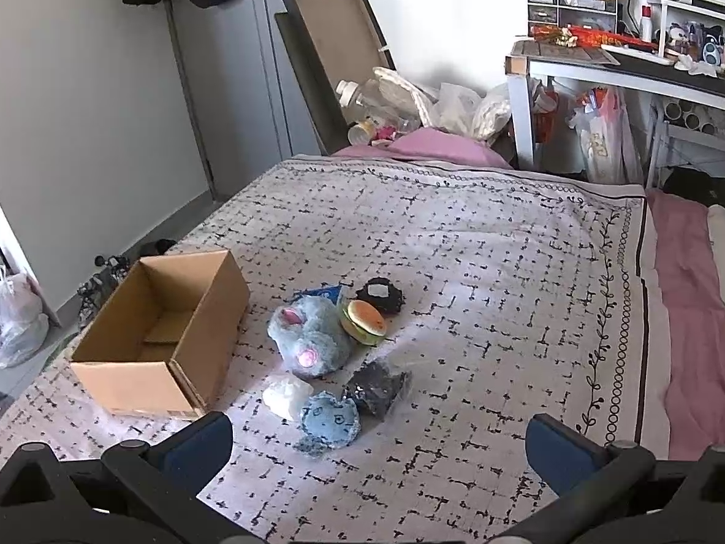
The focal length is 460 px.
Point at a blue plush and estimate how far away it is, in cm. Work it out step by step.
Location: (311, 340)
Opposite edges: (279, 351), (340, 324)
Size in pixels = √((340 - 279)² + (351 - 324)²) = 67 px
Physical size ≈ 7.1 cm
Depth = focal length × physical size / size in pixels = 460 × 7.1 / 67 = 48.7 cm
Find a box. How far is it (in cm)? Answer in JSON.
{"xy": [154, 367], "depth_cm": 41.0}
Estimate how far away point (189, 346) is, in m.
0.447
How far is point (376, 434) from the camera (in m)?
0.427
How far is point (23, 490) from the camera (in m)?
0.063
